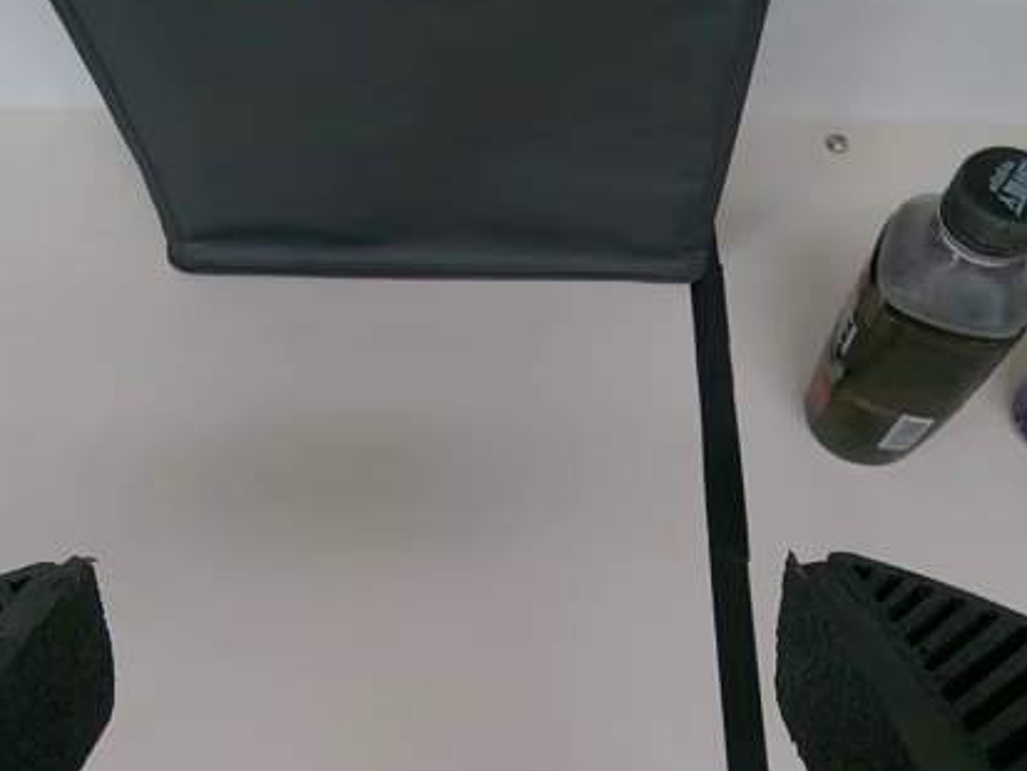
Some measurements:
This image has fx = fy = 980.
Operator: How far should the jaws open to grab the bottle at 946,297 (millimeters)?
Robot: Around 66mm across.
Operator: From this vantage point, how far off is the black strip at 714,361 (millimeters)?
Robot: Maybe 521mm.
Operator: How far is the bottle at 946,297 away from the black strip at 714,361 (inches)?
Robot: Around 6.0in.
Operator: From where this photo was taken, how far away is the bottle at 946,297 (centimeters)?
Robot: About 38.2cm.
